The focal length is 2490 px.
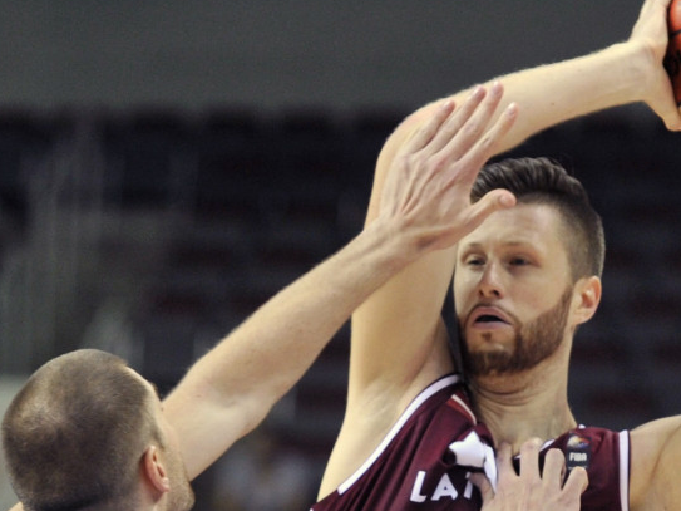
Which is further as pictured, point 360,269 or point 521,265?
point 521,265

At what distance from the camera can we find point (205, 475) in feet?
51.1

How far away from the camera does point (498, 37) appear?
904 inches

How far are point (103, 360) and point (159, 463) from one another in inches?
7.7

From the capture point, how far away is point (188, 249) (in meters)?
19.0

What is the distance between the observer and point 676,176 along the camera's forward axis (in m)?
19.9

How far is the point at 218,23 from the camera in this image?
2314cm

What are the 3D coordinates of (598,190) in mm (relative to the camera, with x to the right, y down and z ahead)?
(2025, -511, 19501)

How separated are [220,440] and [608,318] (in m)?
13.0

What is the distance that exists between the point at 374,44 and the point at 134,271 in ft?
14.8

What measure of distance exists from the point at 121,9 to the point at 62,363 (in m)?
19.4

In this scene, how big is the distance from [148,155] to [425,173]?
15.6 m

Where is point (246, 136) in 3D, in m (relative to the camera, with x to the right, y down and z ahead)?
(-0.79, -1.00, 20.85)

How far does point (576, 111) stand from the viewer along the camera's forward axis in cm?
558

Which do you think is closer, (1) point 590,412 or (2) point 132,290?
(1) point 590,412

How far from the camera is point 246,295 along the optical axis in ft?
59.1

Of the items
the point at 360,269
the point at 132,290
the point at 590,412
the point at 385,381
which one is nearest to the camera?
the point at 360,269

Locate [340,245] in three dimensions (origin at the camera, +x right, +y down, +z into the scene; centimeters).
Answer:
(0, -8, 1893)

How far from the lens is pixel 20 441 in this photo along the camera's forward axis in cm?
398

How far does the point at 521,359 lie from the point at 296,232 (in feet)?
44.0

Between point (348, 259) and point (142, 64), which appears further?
point (142, 64)

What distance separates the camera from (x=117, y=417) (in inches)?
159

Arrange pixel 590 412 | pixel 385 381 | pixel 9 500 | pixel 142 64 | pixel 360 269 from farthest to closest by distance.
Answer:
pixel 142 64 → pixel 590 412 → pixel 9 500 → pixel 385 381 → pixel 360 269
